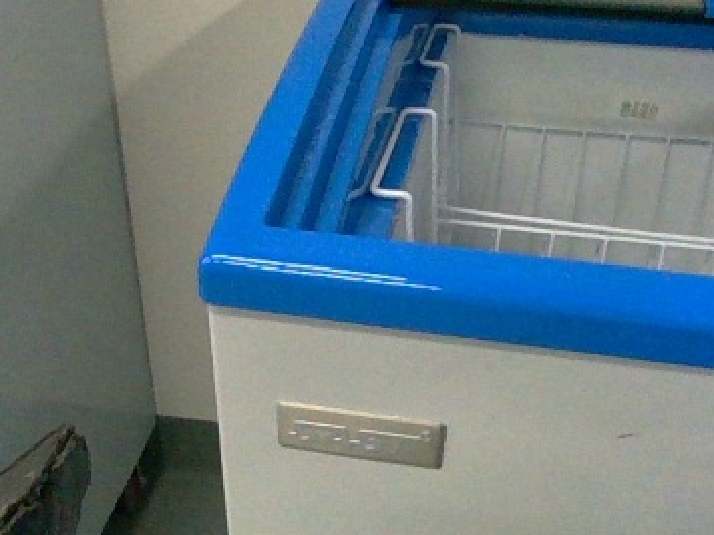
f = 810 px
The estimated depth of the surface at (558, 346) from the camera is 30 cm.
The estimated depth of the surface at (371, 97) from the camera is 46 cm.
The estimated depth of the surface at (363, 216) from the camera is 41 cm.
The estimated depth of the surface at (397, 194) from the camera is 43 cm.
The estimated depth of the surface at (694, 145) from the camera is 81 cm.
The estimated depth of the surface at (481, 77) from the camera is 79 cm.
